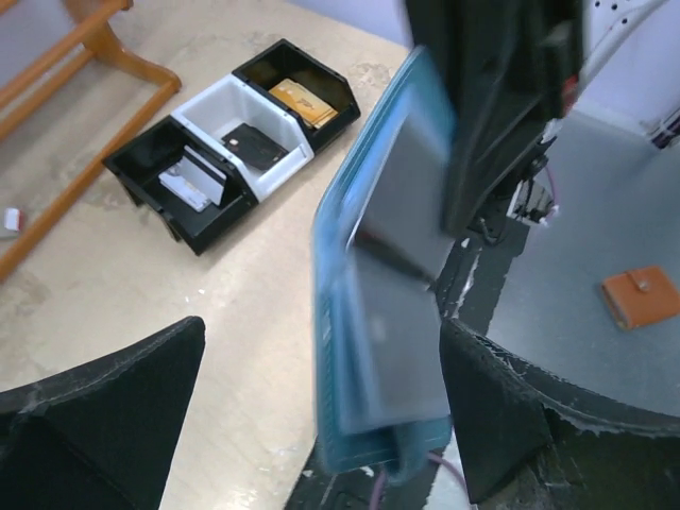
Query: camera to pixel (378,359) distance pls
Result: Around 0.144 m.
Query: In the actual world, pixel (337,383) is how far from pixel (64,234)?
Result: Around 0.617 m.
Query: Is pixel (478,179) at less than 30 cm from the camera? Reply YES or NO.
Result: YES
